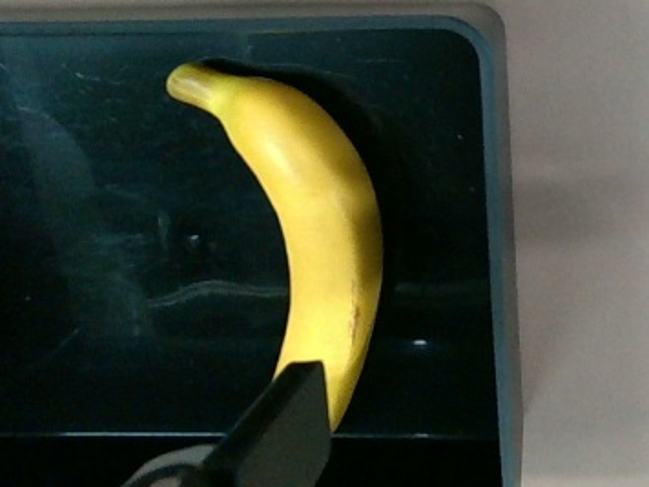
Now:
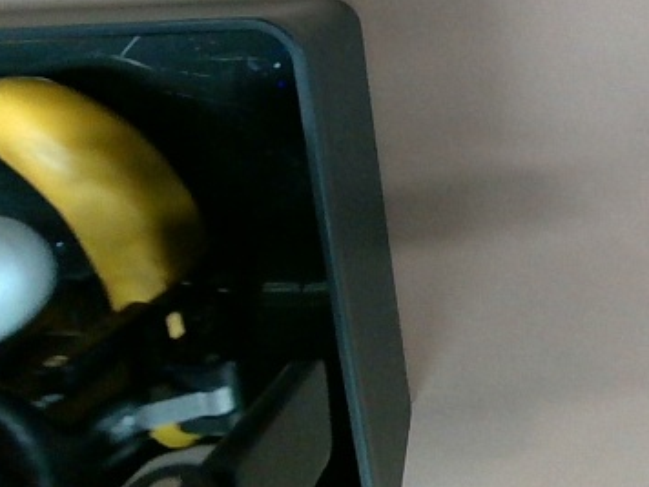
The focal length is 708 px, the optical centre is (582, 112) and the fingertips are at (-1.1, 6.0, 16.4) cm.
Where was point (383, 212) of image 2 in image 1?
[511, 214]
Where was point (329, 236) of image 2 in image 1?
[490, 234]
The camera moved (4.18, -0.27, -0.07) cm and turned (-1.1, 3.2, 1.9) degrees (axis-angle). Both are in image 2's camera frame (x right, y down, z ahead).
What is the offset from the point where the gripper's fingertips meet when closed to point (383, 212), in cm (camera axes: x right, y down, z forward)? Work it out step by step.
Match in image 1: (511, 214)
Lens distortion: small
Corrected for the turn = (511, 214) rotated by (1.1, -3.2, -1.9) degrees = (474, 204)
Parallax in x = 474 − 383 = 91 px
Pixels from centre = 474 − 582 = -108 px
Depth = (focal length × move right − pixels from centre × move ahead) / parallax = (708 × 4.18 − (-108) × (-0.07)) / 91 = (2959.44 − 7.56) / 91 = 2951.88 / 91 = 32.4 cm
Right of the camera = (x − centre x) × depth / focal length = (383 − 582) × 32.4 / 708 = -9.1 cm
Down from the camera = (y − centre y) × depth / focal length = (212 − 112) × 32.4 / 708 = 4.6 cm
From the fingertips = (right, down, depth) − fingertips = (-9.1, 4.6, 32.4) − (-1.1, 6.0, 16.4) = (-8.0, -1.4, 16.0) cm
Between the fingers? no
